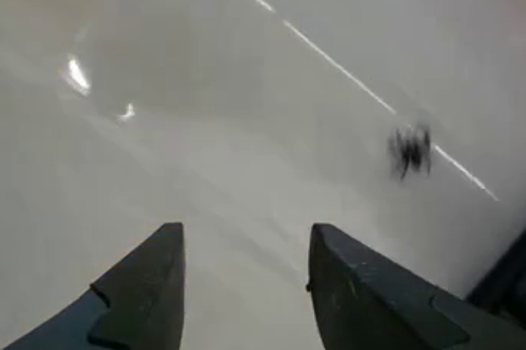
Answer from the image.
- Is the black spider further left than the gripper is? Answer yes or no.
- No
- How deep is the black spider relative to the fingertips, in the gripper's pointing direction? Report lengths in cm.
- About 19.4 cm
